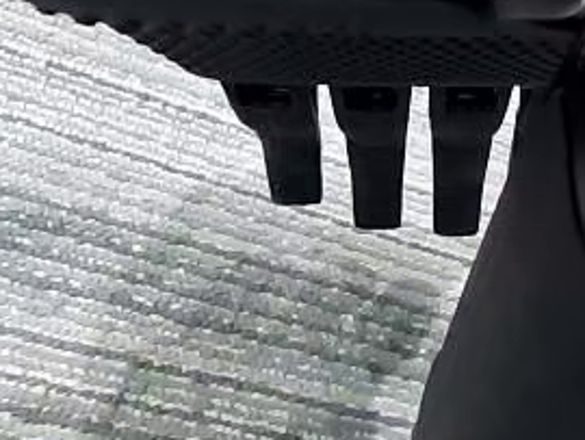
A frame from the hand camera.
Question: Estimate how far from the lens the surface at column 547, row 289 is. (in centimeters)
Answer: 5.9 centimeters

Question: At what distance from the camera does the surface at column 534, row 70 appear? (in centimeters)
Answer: 7.2 centimeters

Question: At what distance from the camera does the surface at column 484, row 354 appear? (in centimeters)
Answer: 7.0 centimeters

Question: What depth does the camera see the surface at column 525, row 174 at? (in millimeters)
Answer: 65 millimeters

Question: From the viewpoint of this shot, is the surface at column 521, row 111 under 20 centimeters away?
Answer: Yes

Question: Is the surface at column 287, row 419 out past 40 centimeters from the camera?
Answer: No

